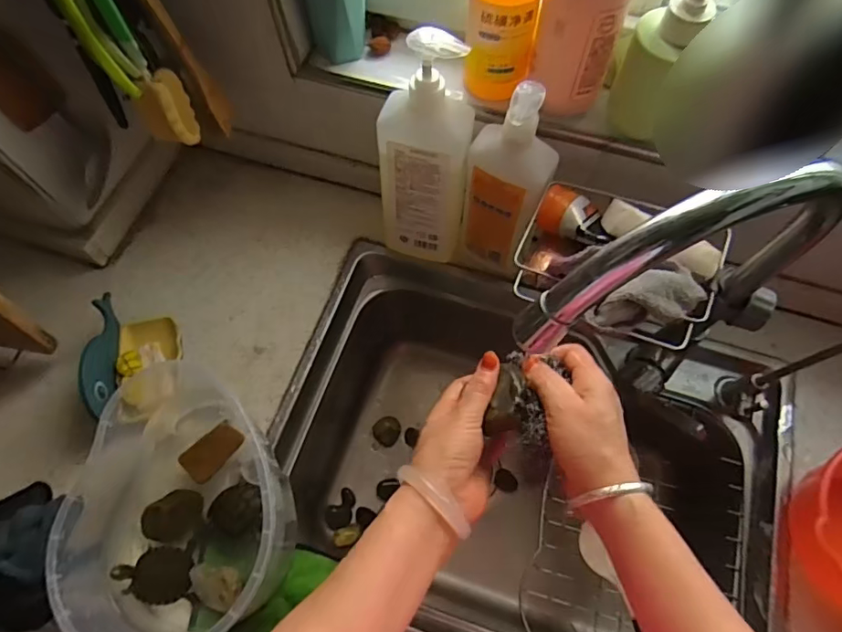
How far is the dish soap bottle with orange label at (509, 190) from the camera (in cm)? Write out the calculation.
Edge pixels: (541, 84), (465, 265)
True span ≈ 21.5 cm
Span in pixels = √((541 - 465)² + (265 - 84)²) = 196 px
Focal length ≈ 520 px
Distance from the camera = focal length × true span / span in pixels = 520 × 21.5 / 196 = 57.0 cm
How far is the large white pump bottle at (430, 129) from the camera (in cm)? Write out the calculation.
Edge pixels: (438, 27), (406, 254)
True span ≈ 25.2 cm
Span in pixels = √((438 - 406)² + (254 - 27)²) = 229 px
Distance from the camera = focal length × true span / span in pixels = 520 × 25.2 / 229 = 57.2 cm
